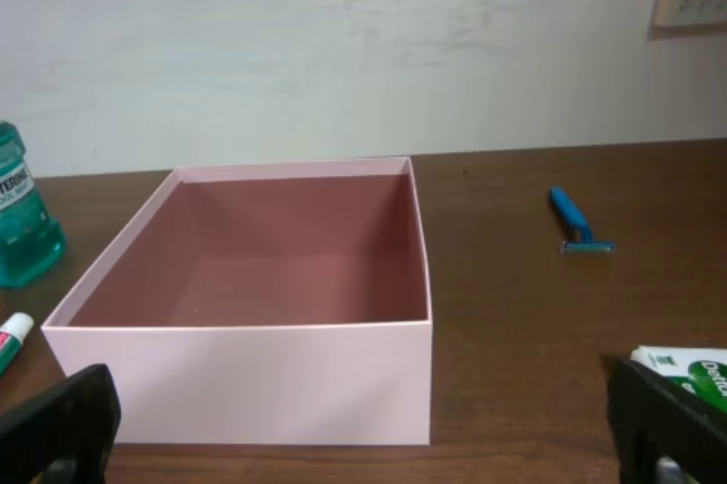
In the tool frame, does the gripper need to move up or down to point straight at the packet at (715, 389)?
down

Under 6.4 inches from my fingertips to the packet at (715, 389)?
no

